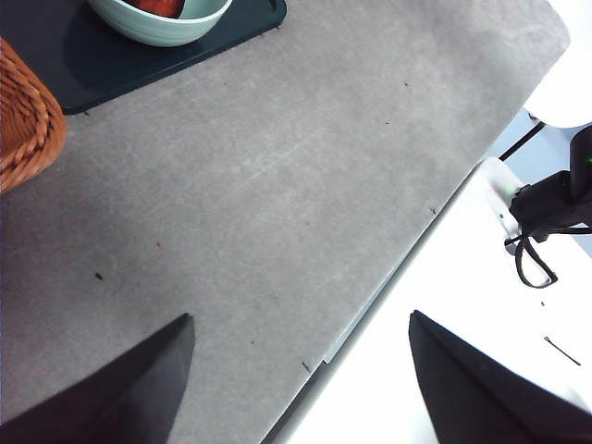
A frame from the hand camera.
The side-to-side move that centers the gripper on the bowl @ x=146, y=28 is 115 mm to the left.
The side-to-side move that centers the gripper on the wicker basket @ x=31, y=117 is 150 mm to the left.
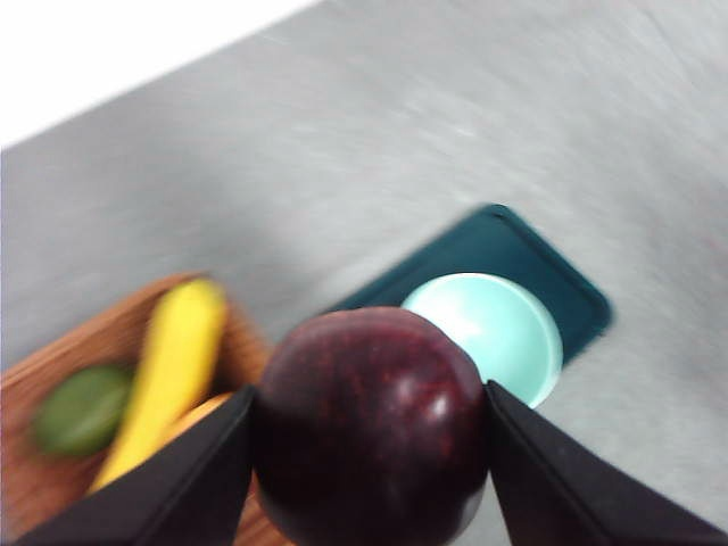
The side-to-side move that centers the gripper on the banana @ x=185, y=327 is 131 mm to the left.
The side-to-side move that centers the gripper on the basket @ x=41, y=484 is 231 mm to the left.
